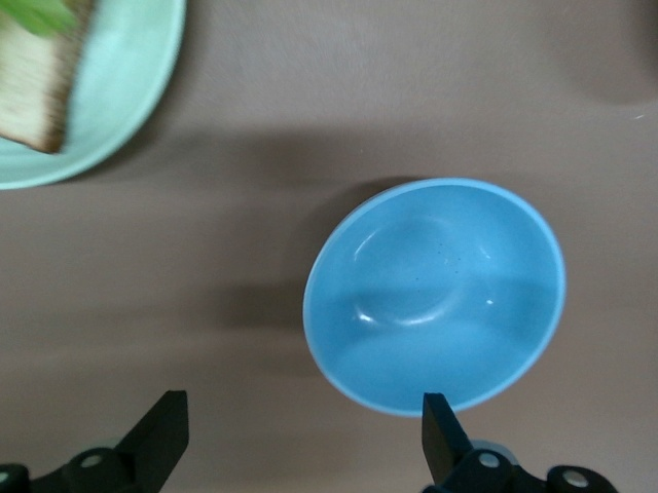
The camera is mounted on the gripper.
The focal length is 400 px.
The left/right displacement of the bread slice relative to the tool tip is 12 centimeters to the left.
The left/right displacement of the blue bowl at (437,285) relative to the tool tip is 7 centimeters to the right.
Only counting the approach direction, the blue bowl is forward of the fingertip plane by 8 centimeters.
